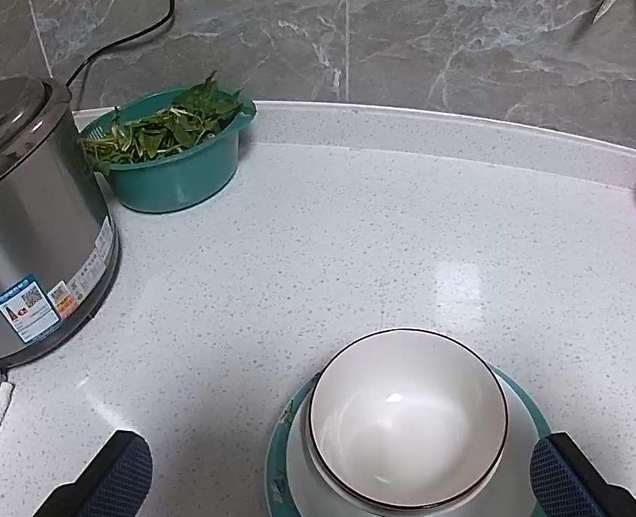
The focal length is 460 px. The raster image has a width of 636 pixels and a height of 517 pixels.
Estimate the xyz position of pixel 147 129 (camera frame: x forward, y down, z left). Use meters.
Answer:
(0.521, -0.160, 0.207)

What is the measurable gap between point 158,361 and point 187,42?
0.409m

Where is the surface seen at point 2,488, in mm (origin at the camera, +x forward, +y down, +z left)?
(294, 188, 279)

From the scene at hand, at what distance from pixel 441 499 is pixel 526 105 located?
0.496m

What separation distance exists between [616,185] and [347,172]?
0.384 metres

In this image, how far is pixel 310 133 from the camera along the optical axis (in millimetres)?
607

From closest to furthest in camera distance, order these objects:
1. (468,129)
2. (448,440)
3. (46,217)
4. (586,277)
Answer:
(448,440), (46,217), (586,277), (468,129)

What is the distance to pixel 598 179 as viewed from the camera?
555 millimetres

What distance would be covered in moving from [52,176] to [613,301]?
0.545 meters

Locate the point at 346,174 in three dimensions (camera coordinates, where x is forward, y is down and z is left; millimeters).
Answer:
(571, -105, -34)

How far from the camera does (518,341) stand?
38.7 centimetres

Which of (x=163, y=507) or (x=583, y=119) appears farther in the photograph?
(x=583, y=119)

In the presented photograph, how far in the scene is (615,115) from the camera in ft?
1.627

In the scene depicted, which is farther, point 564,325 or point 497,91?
point 497,91

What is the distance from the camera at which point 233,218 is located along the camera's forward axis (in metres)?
0.519

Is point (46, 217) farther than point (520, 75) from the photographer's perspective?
No

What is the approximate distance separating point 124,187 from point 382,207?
298mm

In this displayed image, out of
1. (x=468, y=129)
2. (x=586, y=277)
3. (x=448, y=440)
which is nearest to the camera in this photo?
(x=448, y=440)

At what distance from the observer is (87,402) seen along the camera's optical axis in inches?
14.07

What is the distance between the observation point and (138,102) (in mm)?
574

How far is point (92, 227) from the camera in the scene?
15.41 inches

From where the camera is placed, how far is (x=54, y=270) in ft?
1.150

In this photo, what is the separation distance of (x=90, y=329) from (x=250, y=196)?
0.794ft
